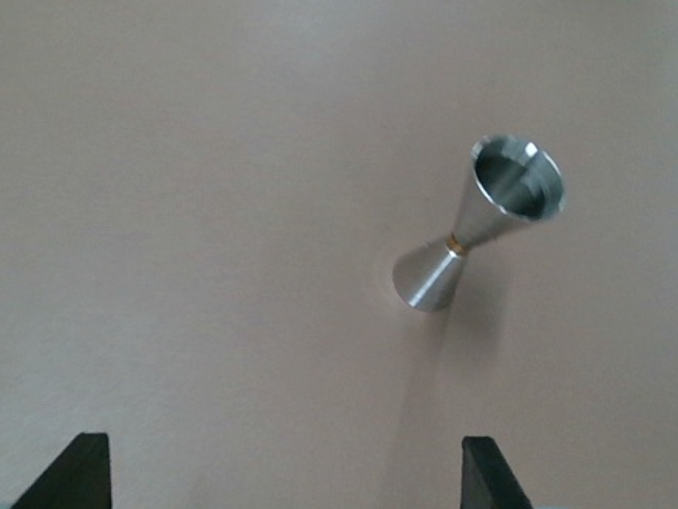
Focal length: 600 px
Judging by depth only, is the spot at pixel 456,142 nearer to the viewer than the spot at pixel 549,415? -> Nope
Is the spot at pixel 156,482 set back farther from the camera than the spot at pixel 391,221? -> Nope
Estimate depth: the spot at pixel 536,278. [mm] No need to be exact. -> 398 mm
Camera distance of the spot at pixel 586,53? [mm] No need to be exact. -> 536 mm
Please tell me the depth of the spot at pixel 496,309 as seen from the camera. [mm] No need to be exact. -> 377 mm
